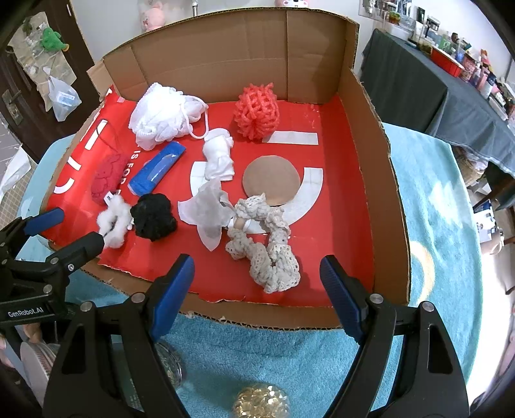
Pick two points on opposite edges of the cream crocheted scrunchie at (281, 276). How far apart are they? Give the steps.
Physical span: about 4.6 cm
Edges: (229, 253), (287, 238)
Apparent span = sqrt((287 - 229)^2 + (253 - 238)^2) = 60 px
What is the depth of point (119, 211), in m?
0.169
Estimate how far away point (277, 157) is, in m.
0.193
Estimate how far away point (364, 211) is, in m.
0.143
